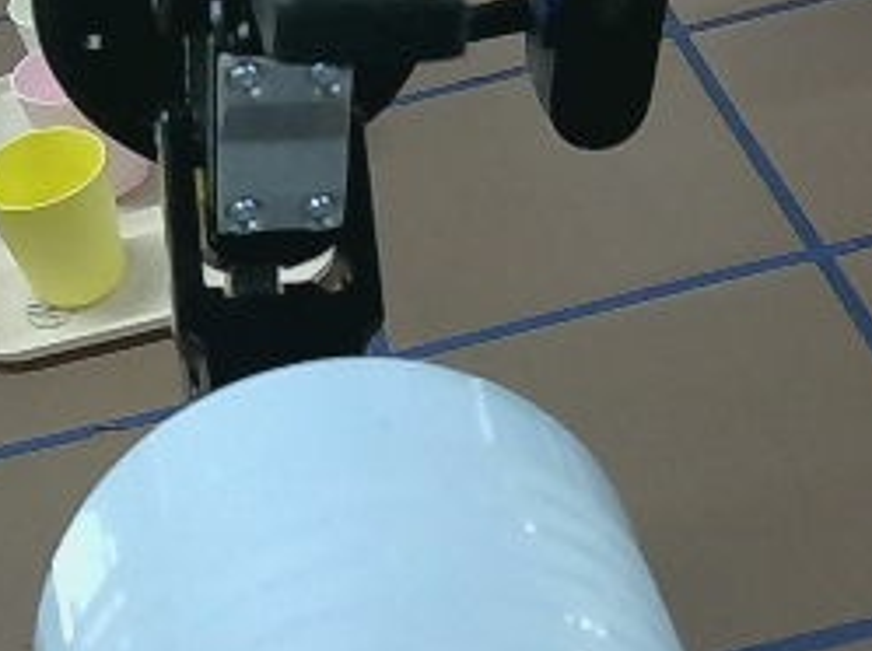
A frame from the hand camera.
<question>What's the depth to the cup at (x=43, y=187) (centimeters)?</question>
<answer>About 93.7cm.</answer>
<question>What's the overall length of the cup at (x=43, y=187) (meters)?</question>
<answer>Roughly 0.101m.</answer>
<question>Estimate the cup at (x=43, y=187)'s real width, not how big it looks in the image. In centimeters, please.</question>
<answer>It's about 6.5cm across.</answer>
